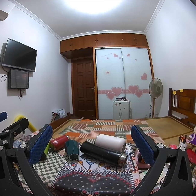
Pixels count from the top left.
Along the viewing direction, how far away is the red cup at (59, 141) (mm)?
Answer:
Somewhere near 414 millimeters.
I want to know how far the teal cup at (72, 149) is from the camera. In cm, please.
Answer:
Roughly 34.0 centimeters from the viewpoint.
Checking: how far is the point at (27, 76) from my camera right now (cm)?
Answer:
That's 116.5 centimeters.
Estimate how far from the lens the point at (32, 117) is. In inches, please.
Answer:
That's 53.5 inches.
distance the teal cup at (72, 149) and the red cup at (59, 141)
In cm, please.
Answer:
It's about 11.8 centimeters.
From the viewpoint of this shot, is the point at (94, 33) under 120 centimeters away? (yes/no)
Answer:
no
